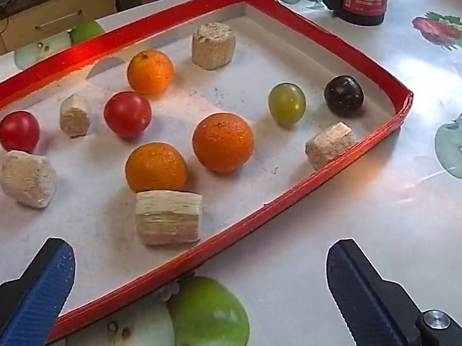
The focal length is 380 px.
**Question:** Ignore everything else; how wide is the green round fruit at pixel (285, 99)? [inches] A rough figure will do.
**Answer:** For the green round fruit at pixel (285, 99), the width is 1in.

